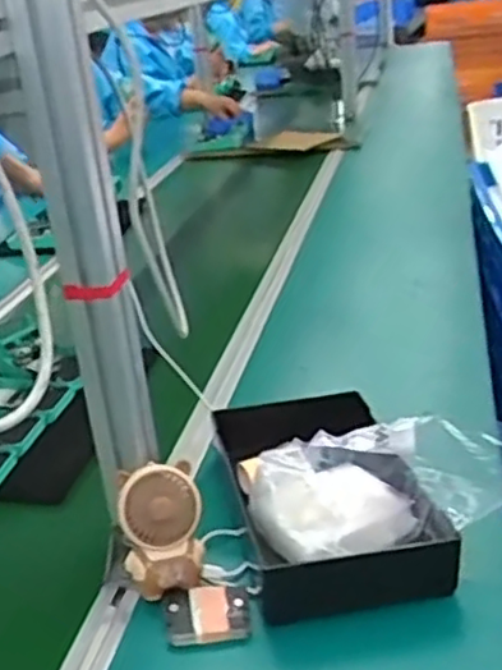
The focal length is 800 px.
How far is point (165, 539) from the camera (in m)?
0.636
